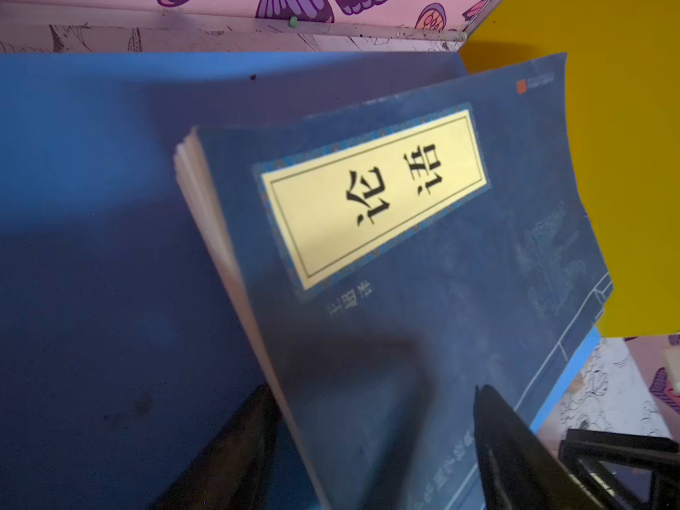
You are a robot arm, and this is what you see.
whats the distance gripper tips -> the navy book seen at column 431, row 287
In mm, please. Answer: From the end effector fingertips to the navy book seen at column 431, row 287 it is 39 mm.
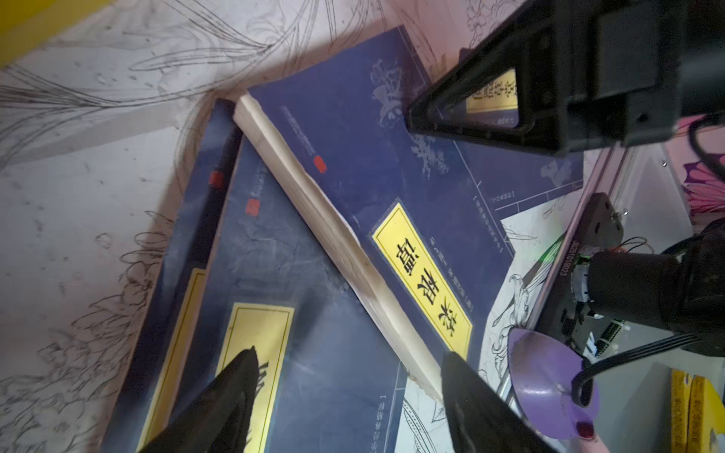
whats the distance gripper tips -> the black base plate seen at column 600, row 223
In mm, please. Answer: From the end effector fingertips to the black base plate seen at column 600, row 223 it is 355 mm.
